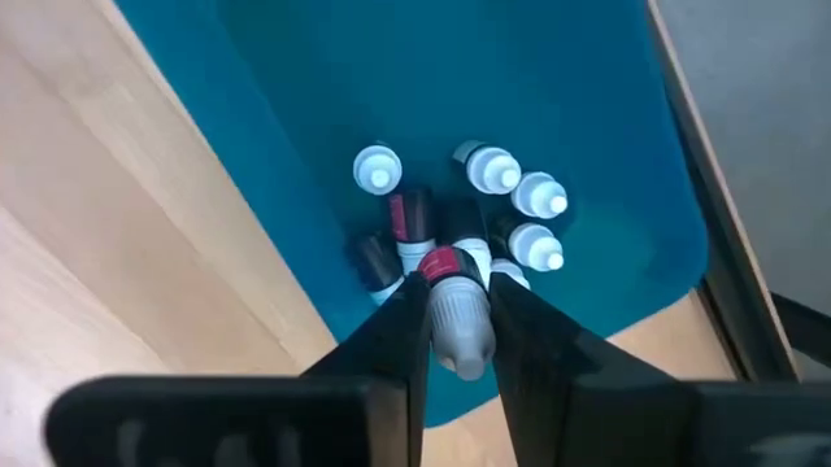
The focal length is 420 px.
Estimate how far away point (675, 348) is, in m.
0.234
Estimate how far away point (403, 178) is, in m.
0.183
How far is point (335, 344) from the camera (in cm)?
20.2
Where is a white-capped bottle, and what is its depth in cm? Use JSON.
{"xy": [538, 196], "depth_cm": 15.4}
